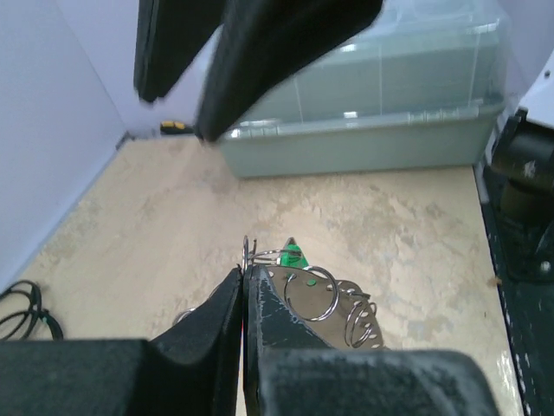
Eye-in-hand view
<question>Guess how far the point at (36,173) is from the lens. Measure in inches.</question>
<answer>I'd say 26.9 inches.</answer>
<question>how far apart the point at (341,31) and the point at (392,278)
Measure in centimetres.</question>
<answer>About 37.9 centimetres, straight-line.</answer>
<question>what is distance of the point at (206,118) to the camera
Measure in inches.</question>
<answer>Roughly 4.6 inches from the viewpoint.</answer>
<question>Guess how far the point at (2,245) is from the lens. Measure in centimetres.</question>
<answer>The point at (2,245) sits about 61.7 centimetres away.</answer>
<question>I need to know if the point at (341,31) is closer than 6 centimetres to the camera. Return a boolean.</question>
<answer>False</answer>
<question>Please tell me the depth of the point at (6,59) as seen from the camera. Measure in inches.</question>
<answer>Depth: 24.7 inches.</answer>
